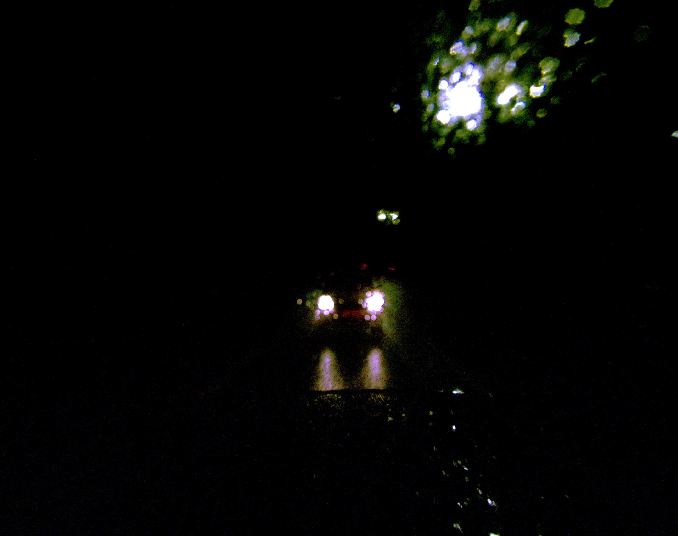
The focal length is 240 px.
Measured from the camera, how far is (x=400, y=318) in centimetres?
751

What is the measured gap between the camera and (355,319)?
5366 millimetres

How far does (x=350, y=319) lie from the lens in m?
5.37

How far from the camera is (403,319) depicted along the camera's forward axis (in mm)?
7218

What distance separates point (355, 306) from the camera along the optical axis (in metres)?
5.48

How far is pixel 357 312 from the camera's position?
5.38 metres

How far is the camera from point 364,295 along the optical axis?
599cm

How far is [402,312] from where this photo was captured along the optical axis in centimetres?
843

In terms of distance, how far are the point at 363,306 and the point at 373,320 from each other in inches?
16.0

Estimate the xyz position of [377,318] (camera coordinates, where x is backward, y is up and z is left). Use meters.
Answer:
(-5.42, -1.08, -0.85)

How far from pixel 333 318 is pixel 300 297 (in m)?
7.92

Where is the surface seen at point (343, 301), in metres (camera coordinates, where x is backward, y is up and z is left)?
(-5.45, -0.71, -0.06)

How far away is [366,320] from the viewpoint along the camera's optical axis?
5411 millimetres

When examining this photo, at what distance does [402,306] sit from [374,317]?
14.2 feet

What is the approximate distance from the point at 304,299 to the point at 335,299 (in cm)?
670

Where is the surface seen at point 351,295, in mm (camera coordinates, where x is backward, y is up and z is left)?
(-5342, -562, -254)
